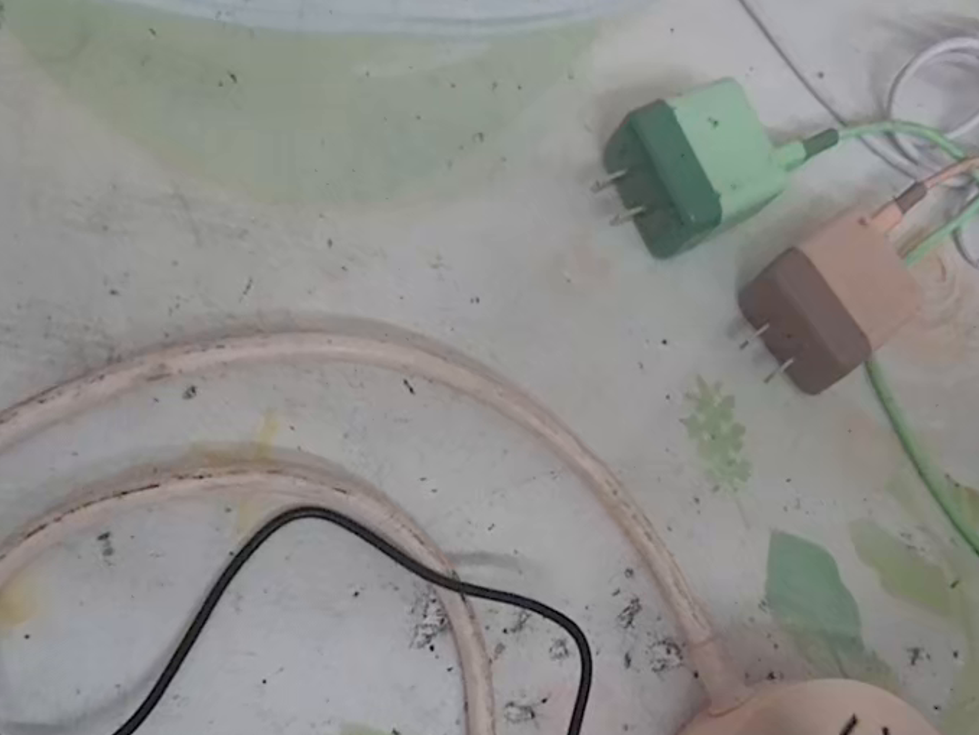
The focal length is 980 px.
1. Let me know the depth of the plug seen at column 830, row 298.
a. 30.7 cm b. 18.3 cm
a. 30.7 cm
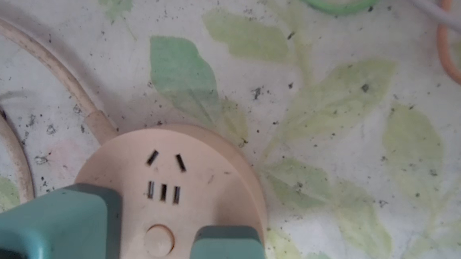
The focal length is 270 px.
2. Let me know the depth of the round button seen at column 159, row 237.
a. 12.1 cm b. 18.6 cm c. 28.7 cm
a. 12.1 cm
